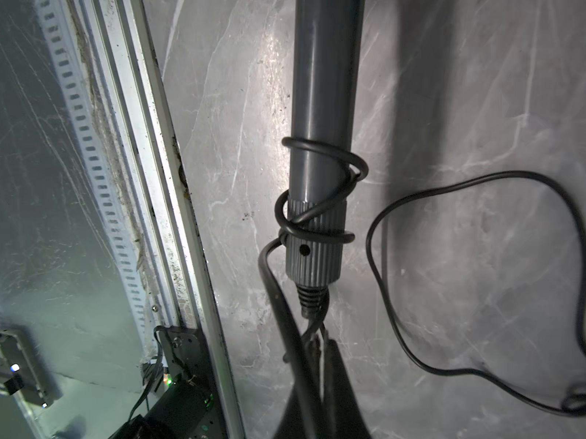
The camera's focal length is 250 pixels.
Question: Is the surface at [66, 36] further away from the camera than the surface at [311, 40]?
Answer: Yep

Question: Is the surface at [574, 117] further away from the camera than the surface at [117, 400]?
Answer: Nope

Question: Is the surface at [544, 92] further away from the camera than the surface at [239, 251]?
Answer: Nope

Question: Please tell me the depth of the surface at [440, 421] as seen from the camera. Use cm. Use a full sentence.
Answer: The distance between the lens and the surface at [440, 421] is 26.3cm.

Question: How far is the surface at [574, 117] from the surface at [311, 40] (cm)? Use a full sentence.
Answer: The surface at [311, 40] lies at a distance from the surface at [574, 117] of about 19.6cm.

